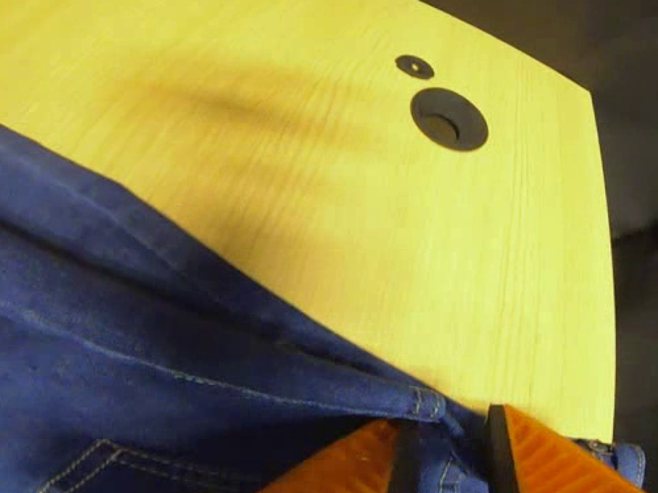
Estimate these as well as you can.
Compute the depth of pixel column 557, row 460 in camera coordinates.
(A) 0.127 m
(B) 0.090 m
(B) 0.090 m
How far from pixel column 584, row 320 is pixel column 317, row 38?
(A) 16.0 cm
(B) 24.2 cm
(B) 24.2 cm
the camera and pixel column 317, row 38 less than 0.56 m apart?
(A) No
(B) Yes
(B) Yes
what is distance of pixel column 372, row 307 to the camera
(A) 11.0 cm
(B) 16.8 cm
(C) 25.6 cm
(B) 16.8 cm
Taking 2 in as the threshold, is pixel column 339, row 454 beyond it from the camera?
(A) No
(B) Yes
(B) Yes
